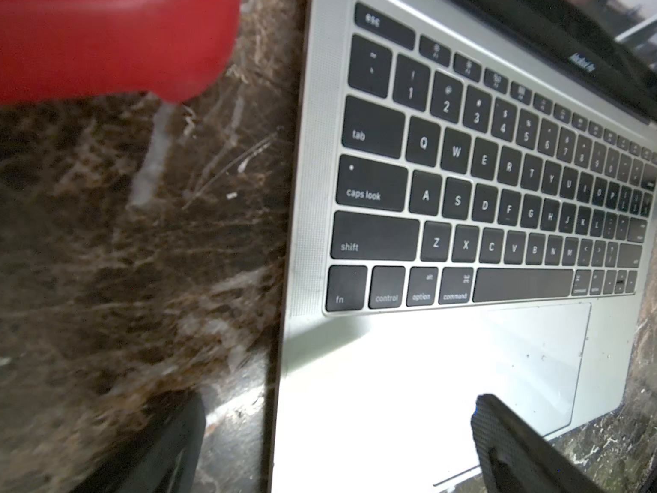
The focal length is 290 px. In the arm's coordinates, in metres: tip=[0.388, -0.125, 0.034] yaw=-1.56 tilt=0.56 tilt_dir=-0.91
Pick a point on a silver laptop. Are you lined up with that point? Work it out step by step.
Silver laptop: pixel (480, 174)
Where the gripper would land: (314, 378)
Gap right in the picture ~ 0.082 m
Gap up in the picture ~ 0.074 m
Picture right, in the arm's axes = (cos(yaw), sin(yaw)) = (cos(-1.56), sin(-1.56)) = (0.011, -1.000)
Picture up, in the arm's axes = (-sin(yaw), cos(yaw)) = (1.000, 0.011)
Move = gap right * picture right + gap up * picture up = 0.082 * (0.011, -1.000) + 0.074 * (1.000, 0.011) = (0.075, -0.081) m
New position = tip + move = (0.388, -0.125) + (0.075, -0.081) = (0.463, -0.206) m
Length of the move = sqrt(0.075**2 + (-0.081)**2) = 0.110 m
Lined up (within 0.02 m)? 0.110 >= 0.02, so no
